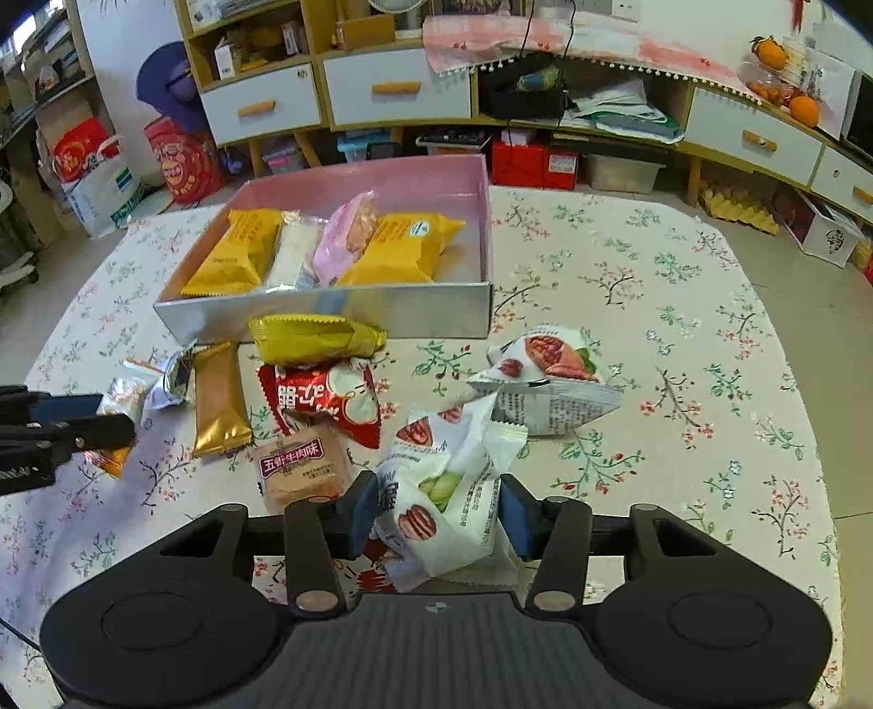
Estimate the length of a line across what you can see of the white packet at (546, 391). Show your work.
True size: about 5.4 cm
Edge pixels: (520, 338), (566, 432)
Size in the image = sqrt((566 - 520)^2 + (432 - 338)^2) = 105 px
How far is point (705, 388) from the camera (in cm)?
23.0
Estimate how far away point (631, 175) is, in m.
0.907
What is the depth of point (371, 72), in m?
0.752
